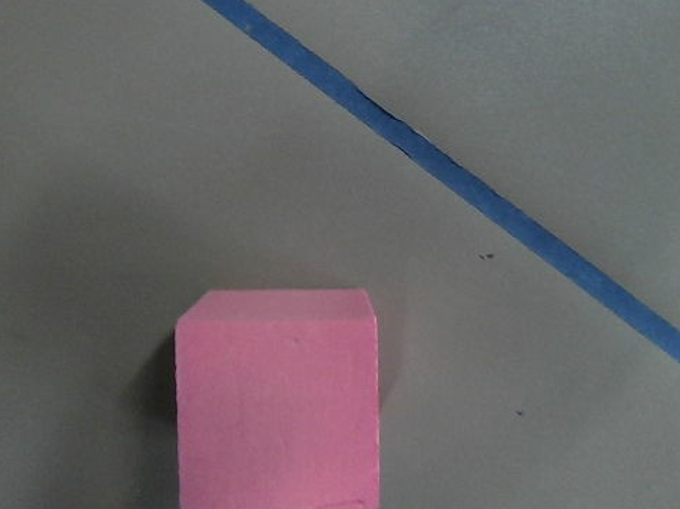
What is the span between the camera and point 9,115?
0.834ft

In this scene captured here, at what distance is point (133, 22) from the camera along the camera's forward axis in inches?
9.91

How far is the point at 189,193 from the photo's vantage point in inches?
10.17

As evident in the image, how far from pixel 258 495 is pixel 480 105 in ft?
0.54

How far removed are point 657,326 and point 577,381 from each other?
0.04 metres

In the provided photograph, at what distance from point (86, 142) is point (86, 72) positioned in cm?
2.7

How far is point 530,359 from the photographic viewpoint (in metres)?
0.27

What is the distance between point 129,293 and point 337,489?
11.3 centimetres

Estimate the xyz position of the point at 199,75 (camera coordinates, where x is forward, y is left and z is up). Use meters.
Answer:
(0.254, 0.055, 0.070)

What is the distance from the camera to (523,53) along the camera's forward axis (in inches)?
10.08

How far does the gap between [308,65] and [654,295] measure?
16.6 centimetres

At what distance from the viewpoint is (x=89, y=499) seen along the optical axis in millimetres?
269

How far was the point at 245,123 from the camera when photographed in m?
0.26

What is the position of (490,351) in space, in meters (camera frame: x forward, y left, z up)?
(0.267, -0.060, -0.039)

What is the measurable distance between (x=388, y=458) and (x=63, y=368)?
0.439 ft

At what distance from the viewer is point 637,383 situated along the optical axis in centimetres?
26.9

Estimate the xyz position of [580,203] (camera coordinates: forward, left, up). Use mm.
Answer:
(262, -95, 20)

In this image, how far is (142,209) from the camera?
259 mm
